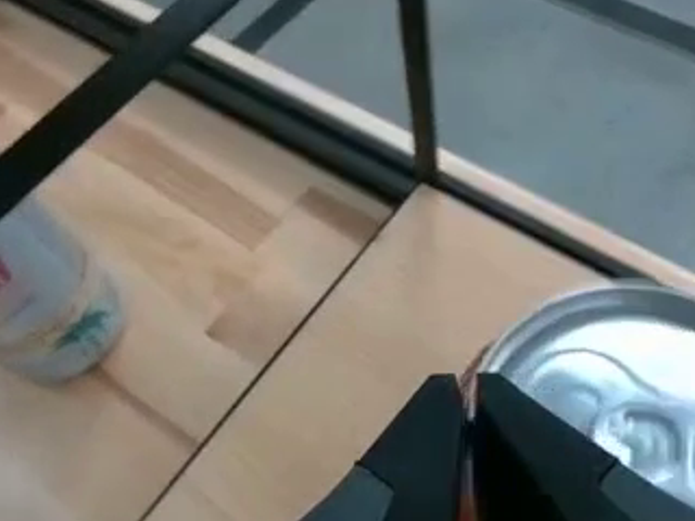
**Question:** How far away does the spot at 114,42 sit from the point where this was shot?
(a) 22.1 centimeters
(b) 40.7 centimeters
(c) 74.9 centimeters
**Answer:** b

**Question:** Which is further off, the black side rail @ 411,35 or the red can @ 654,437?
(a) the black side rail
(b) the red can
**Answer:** a

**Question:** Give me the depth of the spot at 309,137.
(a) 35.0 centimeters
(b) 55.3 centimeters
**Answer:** a

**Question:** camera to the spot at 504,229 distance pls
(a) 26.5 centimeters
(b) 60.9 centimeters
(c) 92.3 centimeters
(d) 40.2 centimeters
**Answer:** a

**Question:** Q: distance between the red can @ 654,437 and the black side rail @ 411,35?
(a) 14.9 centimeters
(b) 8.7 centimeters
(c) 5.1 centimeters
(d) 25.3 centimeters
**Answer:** a

